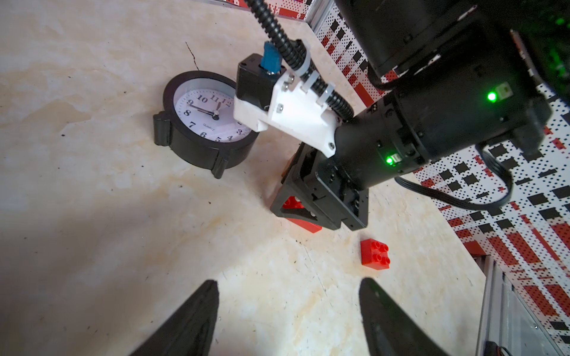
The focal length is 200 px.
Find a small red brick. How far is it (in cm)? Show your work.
Pixel: (374, 252)
Edges: (361, 255), (387, 253)
Size in the image = sqrt((387 - 361)**2 + (255 - 253)**2) = 26 px
Actual size ~ 3.8 cm
Depth = focal length * actual size / size in the image = 200 * 3.8 / 26 = 29.2 cm
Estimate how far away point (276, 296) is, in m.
0.207
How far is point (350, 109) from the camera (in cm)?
16.0
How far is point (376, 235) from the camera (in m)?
0.316
